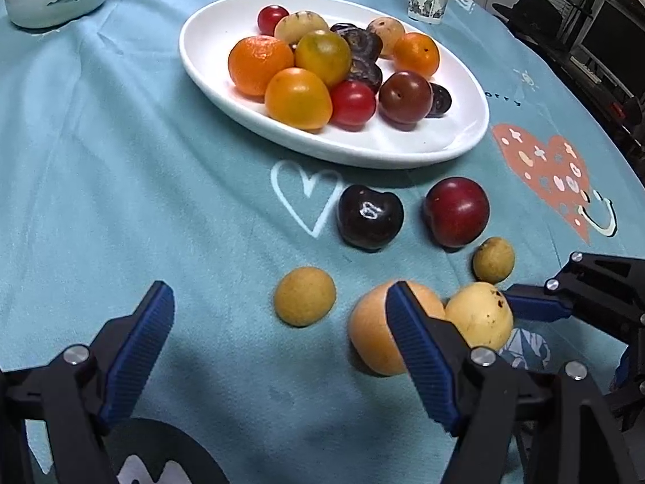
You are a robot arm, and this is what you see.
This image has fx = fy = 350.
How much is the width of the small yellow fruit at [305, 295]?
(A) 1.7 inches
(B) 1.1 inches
(B)
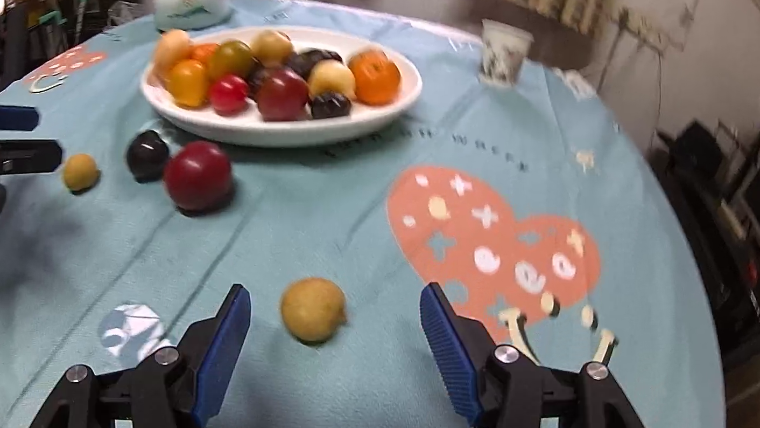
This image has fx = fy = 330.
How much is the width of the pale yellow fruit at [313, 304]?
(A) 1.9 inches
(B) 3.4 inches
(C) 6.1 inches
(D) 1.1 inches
(D)
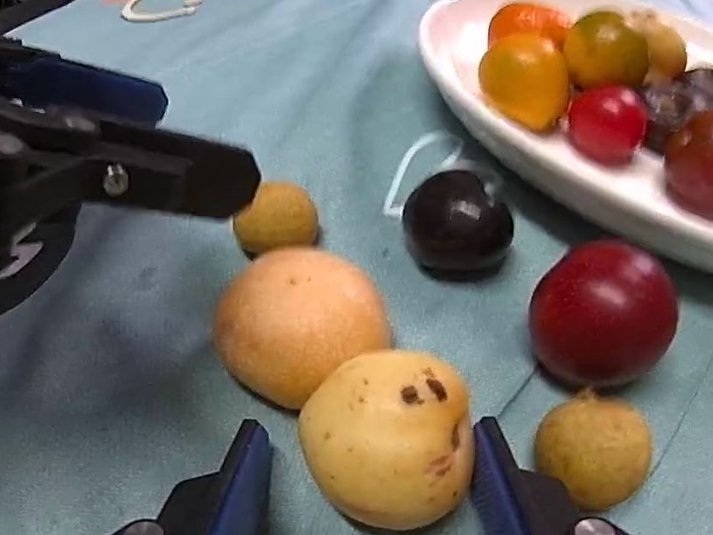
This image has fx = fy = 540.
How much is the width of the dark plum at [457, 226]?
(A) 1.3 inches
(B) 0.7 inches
(A)
